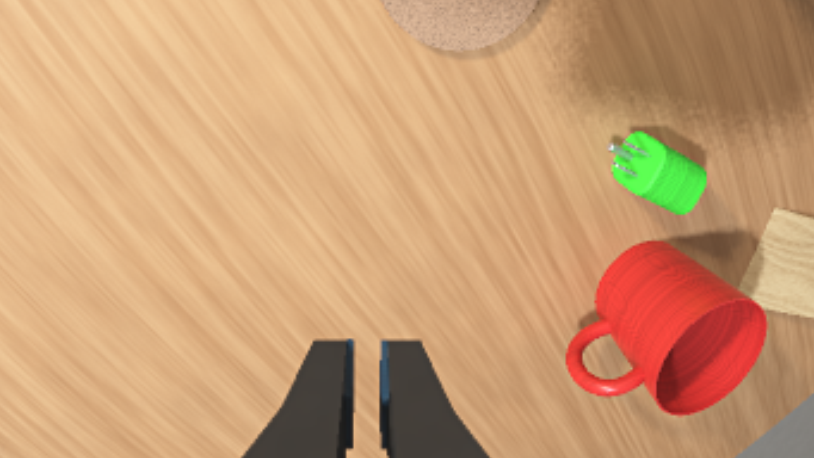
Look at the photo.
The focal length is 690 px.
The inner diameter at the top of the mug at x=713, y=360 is 7.9 centimeters.
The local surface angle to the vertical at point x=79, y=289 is 90 degrees.
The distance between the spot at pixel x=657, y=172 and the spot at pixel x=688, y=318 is 7.9 centimeters.
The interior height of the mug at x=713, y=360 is 8.0 centimeters.
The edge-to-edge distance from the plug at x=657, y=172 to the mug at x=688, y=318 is 3.1 centimeters.
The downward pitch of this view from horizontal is 58 degrees.
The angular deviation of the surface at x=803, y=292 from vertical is 79 degrees.
